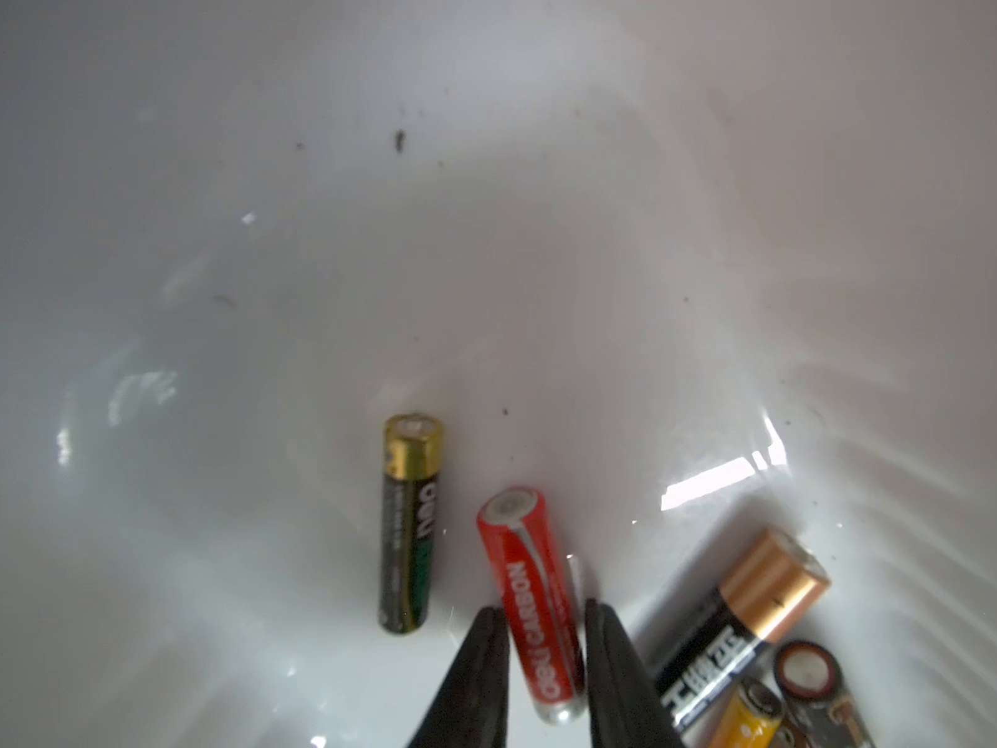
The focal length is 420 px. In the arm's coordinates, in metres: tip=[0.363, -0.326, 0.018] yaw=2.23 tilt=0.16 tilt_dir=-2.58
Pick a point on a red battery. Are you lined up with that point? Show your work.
Red battery: at (527, 582)
Spot straight below the gripper: (549, 627)
Error right in the picture ~ -0.004 m
Error up in the picture ~ 0.017 m
Picture right, in the arm's axes = (cos(yaw), sin(yaw)) = (cos(2.23), sin(2.23)) = (-0.612, 0.790)
Picture up, in the arm's axes = (-sin(yaw), cos(yaw)) = (-0.790, -0.612)
Move = error right * picture right + error up * picture up = -0.004 * (-0.612, 0.790) + 0.017 * (-0.790, -0.612) = (-0.011, -0.014) m
New position = tip + move = (0.363, -0.326) + (-0.011, -0.014) = (0.352, -0.340) m
Distance to move = sqrt((-0.011)**2 + (-0.014)**2) = 0.018 m
Lined up (within 0.02 m)? 0.018 < 0.02, so yes
